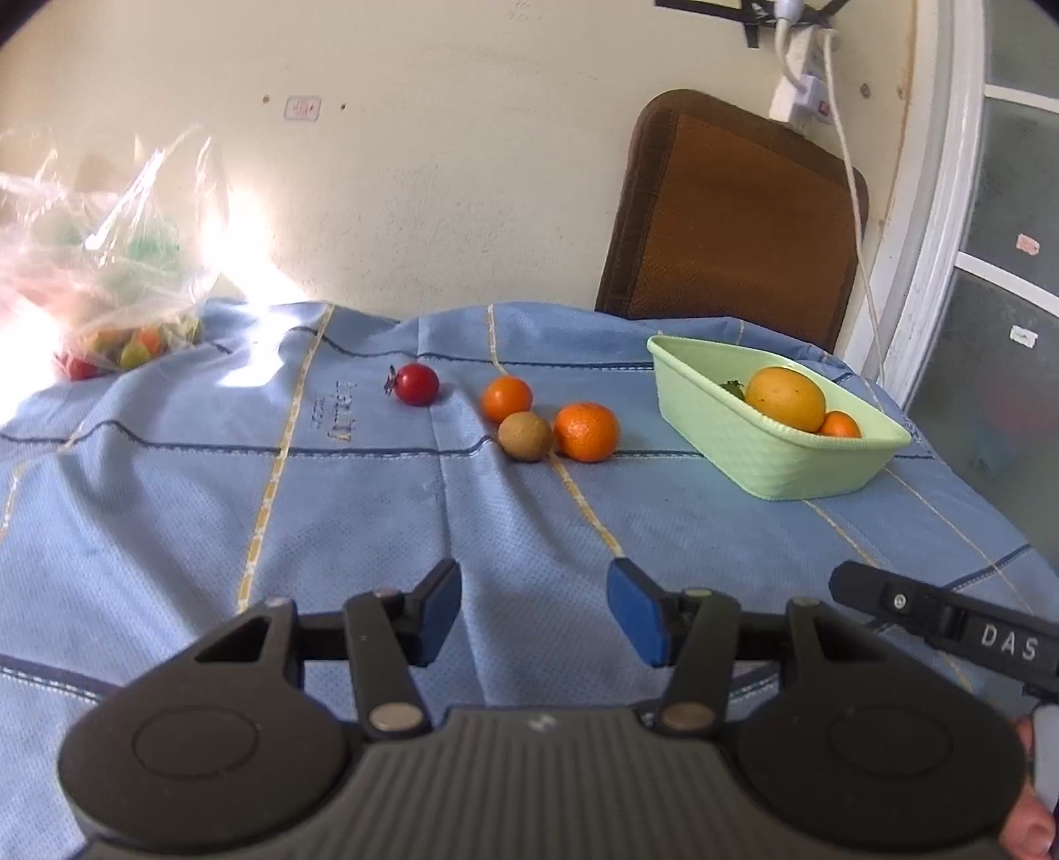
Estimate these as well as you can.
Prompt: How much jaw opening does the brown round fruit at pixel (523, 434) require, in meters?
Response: Roughly 0.028 m.

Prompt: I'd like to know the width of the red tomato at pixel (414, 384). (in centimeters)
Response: Approximately 3.2 cm.

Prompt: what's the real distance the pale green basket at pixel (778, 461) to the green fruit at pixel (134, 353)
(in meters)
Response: Around 0.443 m, point to point.

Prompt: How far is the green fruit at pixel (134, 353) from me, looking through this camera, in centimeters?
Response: Maybe 26.8 cm.

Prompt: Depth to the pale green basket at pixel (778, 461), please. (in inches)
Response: That's 10.0 in.

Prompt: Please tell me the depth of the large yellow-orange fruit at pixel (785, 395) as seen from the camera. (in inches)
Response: 12.3 in, roughly.

